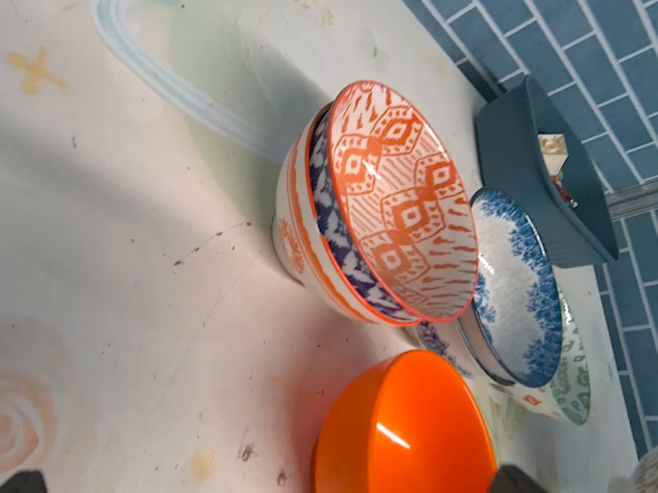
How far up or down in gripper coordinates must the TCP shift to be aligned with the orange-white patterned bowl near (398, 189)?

2.4 cm down

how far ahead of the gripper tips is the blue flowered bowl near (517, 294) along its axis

19.9 cm

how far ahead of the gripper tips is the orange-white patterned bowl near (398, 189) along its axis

19.1 cm

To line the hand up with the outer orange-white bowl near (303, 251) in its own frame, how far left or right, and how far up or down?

1.8 cm right, 2.1 cm down

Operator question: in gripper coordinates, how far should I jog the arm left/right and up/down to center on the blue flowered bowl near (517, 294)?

17.7 cm right, 10.2 cm down

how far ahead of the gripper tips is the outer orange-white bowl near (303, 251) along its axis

11.9 cm

